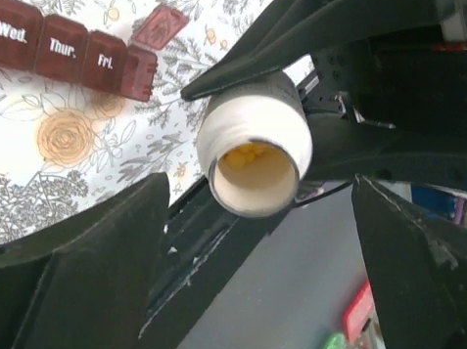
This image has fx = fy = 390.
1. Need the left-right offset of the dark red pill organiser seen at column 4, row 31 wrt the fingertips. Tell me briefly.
From here, 14.5 centimeters to the left.
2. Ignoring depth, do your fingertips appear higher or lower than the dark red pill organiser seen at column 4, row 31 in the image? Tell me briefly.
The fingertips are lower in the image.
